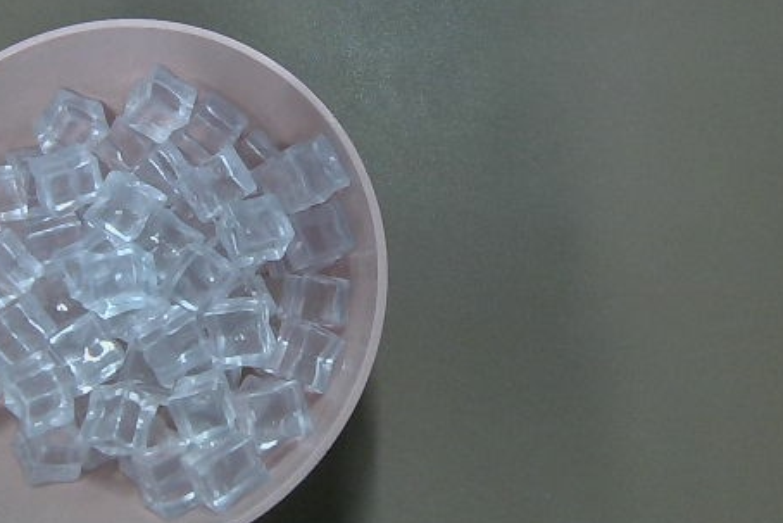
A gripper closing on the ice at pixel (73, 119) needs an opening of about 3 cm.
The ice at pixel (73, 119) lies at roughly 34 cm from the camera.
